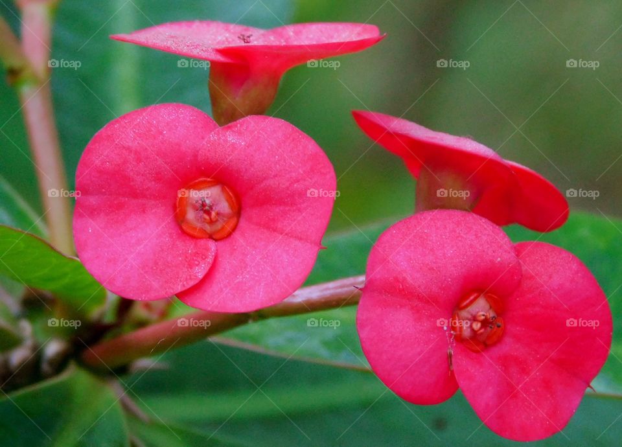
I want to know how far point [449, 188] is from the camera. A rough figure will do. 2 inches from the camera.
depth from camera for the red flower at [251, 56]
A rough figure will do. That's 2 inches.
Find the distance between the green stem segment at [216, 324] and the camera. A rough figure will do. The camera is 2 inches from the green stem segment at [216, 324].
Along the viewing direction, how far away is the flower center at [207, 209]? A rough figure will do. Depth: 2 inches.
